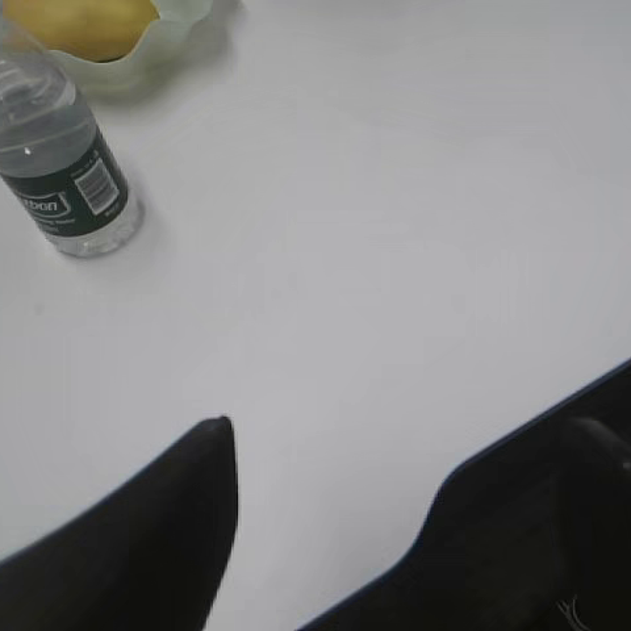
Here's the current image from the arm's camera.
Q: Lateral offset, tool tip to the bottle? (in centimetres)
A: left 17.7
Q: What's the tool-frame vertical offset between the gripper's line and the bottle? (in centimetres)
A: up 4.2
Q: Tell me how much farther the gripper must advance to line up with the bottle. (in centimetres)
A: 22.8
